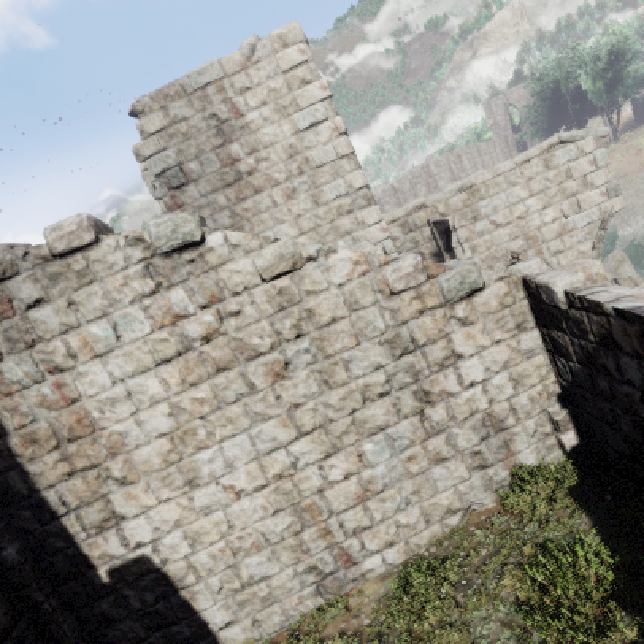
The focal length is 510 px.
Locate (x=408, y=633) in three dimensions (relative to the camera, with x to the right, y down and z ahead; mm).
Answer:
(1191, 4221, 6623)

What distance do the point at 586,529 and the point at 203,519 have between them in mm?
5659

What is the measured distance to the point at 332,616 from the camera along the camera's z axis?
784cm

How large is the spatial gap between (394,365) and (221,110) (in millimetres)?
7591

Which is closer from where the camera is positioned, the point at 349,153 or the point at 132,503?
the point at 132,503

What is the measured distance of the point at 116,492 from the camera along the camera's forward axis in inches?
312

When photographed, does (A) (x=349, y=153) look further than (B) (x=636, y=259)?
No

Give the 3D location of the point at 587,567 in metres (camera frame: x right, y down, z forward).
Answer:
(3.11, 2.86, 5.47)

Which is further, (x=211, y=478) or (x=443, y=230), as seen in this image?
(x=443, y=230)

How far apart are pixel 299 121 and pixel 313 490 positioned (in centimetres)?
813

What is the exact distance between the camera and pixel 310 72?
11.7 meters

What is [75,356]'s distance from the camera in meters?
7.70

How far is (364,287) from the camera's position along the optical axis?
7.76 meters

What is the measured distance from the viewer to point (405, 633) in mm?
6576

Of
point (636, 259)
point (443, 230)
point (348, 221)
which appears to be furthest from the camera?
point (636, 259)

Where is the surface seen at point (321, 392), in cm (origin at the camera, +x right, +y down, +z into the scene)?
(3, 109, 788)

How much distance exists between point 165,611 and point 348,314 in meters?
5.48

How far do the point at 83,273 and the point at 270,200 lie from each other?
18.4 ft

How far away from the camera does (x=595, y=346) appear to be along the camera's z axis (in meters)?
6.30

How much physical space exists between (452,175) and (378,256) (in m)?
33.0

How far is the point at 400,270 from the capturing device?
303 inches

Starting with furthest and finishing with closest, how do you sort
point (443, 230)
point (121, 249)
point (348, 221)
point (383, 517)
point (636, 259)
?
point (636, 259) → point (348, 221) → point (443, 230) → point (383, 517) → point (121, 249)

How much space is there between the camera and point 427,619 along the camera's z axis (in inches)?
259
